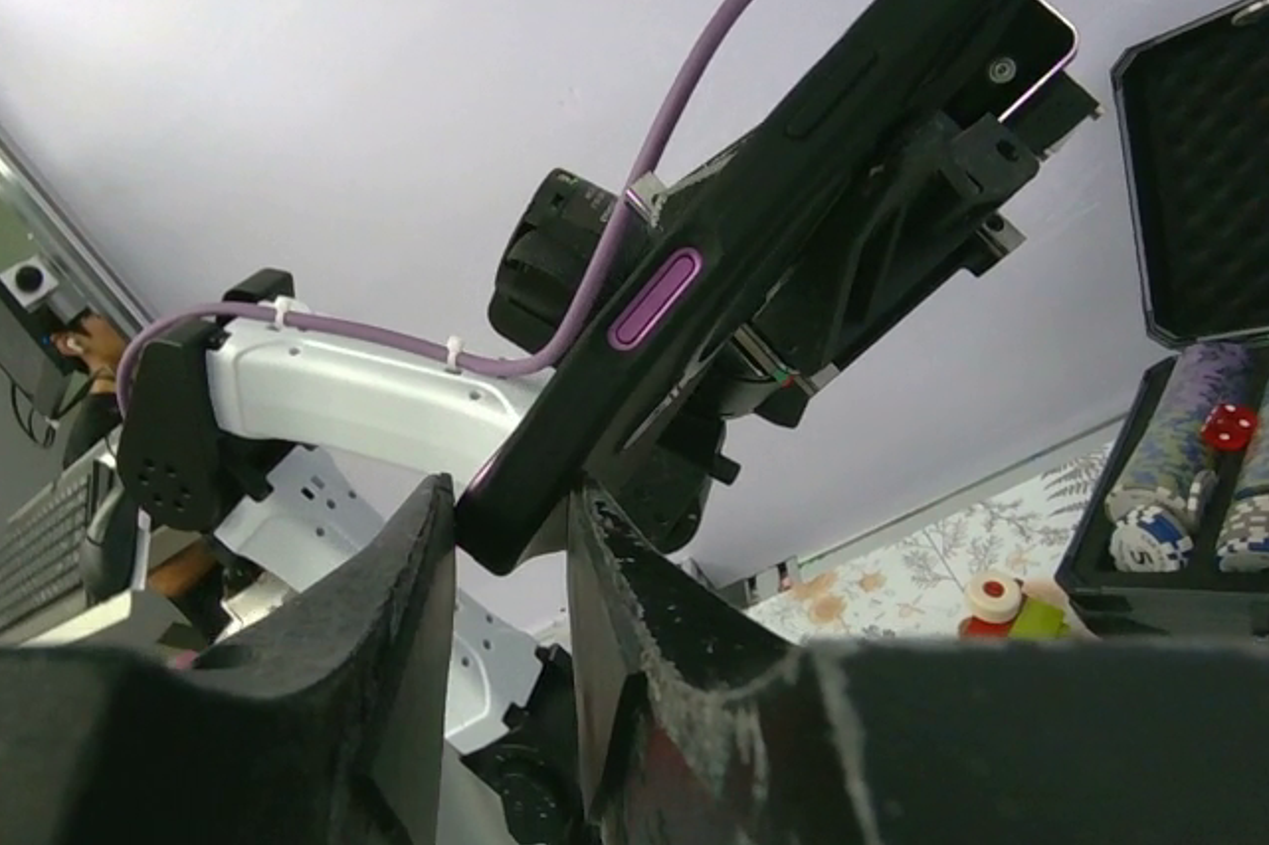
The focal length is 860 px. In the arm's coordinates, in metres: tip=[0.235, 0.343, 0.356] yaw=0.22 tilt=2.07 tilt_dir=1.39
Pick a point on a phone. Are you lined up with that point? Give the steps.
Phone: at (1030, 58)
Where the gripper would land if lowered straight down: (512, 490)
Error right in the picture ≈ 0.183 m
Error up in the picture ≈ 0.147 m
Picture right, in the arm's axes = (cos(yaw), sin(yaw)) = (cos(0.22), sin(0.22)) = (0.976, 0.218)
Picture up, in the arm's axes = (-sin(yaw), cos(yaw)) = (-0.218, 0.976)
Move = error right × picture right + error up × picture up = 0.183 × (0.976, 0.218) + 0.147 × (-0.218, 0.976) = (0.147, 0.183) m
Goal = tip + move = (0.235, 0.343) + (0.147, 0.183) = (0.382, 0.526) m
Length of the move = √(0.147² + 0.183²) = 0.235 m
Lined up (within 0.02 m)? 0.235 ≥ 0.02, so no
